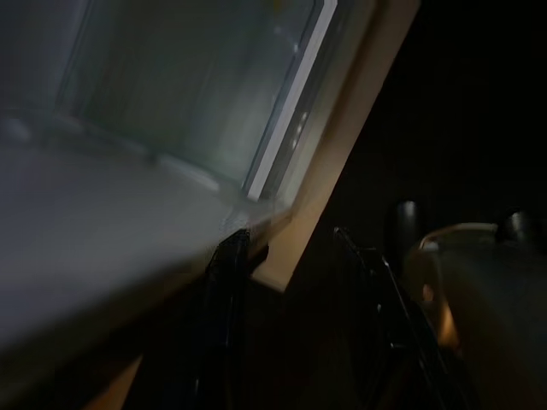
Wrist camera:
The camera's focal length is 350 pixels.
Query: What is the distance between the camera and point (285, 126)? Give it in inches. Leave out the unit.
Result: 14.5
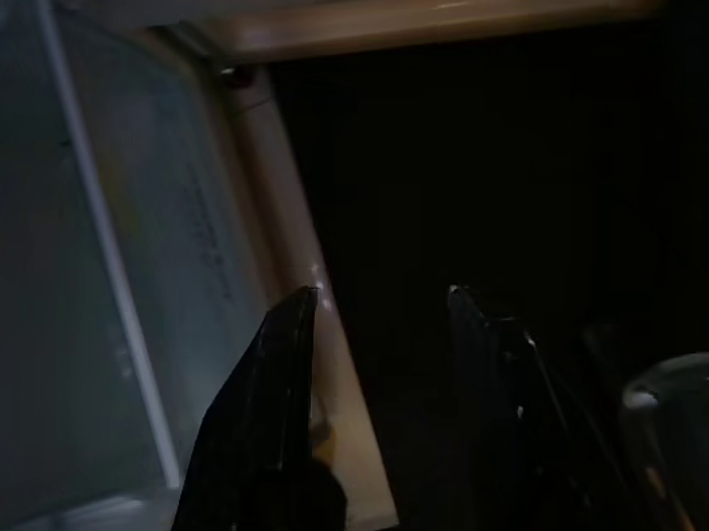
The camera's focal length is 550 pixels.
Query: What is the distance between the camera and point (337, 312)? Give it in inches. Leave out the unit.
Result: 28.3
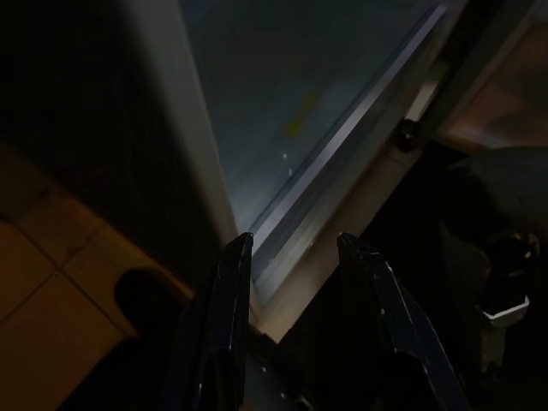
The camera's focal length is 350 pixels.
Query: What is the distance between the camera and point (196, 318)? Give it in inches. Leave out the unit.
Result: 3.0
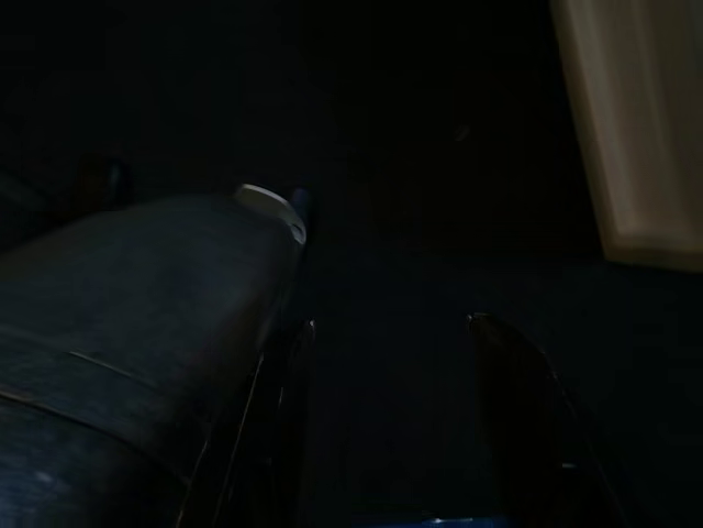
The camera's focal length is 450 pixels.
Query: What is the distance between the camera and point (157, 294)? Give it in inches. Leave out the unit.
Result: 4.5
